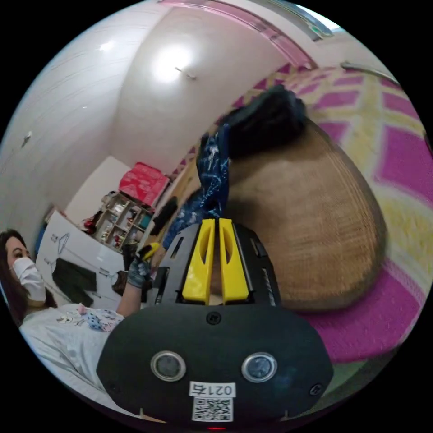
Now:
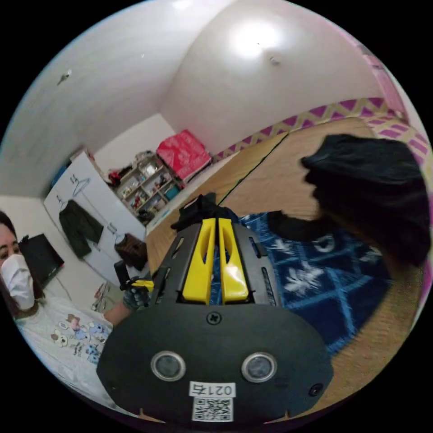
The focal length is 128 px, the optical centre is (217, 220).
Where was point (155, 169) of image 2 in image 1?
[123, 205]
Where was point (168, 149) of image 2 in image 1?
[128, 184]
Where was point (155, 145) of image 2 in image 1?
[116, 184]
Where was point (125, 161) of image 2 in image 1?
[94, 208]
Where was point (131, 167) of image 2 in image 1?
[101, 211]
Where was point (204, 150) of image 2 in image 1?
[160, 174]
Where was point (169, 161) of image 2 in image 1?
[133, 194]
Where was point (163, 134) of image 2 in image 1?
[120, 172]
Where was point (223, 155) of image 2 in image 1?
[177, 171]
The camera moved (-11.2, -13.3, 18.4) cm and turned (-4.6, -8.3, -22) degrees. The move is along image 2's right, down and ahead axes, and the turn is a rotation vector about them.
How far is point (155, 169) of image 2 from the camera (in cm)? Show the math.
Match in image 1: (123, 205)
Lens distortion: too large to triangulate
Depth: about 244.3 cm
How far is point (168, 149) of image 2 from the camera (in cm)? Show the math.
Match in image 1: (128, 184)
Lens distortion: too large to triangulate
Depth: about 227.9 cm
